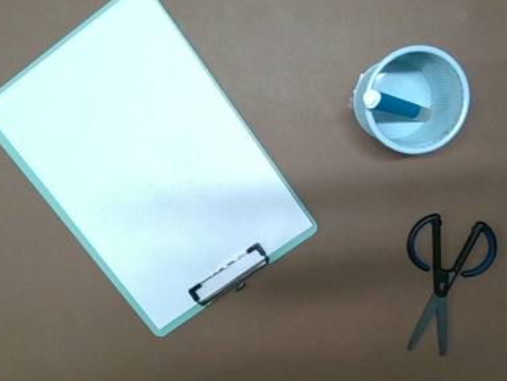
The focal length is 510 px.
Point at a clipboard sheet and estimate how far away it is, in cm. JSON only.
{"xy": [117, 123], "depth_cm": 52.7}
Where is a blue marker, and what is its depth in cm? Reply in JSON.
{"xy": [378, 100], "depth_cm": 41.0}
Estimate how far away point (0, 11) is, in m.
0.51
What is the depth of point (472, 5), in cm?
50.9
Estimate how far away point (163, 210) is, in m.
0.55
